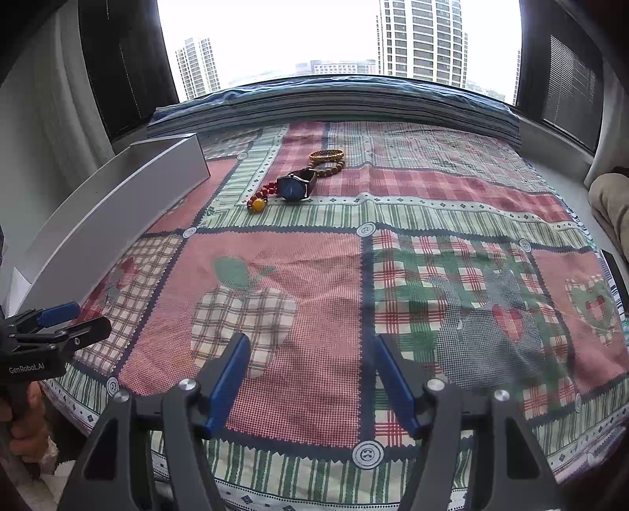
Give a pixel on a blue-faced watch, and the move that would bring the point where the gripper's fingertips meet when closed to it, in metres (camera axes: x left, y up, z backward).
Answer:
(294, 188), offset (0.024, 0.153, -0.192)

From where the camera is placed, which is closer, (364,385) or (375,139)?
(364,385)

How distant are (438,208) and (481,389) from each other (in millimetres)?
245

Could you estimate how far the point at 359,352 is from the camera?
0.616 ft

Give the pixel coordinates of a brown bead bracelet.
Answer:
(328,168)

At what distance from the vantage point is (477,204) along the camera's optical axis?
0.969 ft

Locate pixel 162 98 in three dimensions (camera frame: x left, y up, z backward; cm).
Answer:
(56.1, 65.7, -60.9)

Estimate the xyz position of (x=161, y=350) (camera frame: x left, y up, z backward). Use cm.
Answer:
(15.0, -7.9, -20.1)

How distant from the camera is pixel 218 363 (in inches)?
3.52

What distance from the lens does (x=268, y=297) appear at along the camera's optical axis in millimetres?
232

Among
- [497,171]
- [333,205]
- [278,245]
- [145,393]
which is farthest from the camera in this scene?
[497,171]

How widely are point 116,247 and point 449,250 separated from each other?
47.7cm

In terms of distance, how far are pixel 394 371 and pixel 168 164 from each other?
432 mm

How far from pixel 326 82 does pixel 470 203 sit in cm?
49.0

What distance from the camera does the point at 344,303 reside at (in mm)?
220

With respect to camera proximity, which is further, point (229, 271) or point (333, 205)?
point (333, 205)

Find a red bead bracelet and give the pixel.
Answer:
(264, 193)

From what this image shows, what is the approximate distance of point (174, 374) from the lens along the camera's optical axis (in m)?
0.182

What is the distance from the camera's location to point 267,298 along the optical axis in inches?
9.09

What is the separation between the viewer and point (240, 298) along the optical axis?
23.7cm
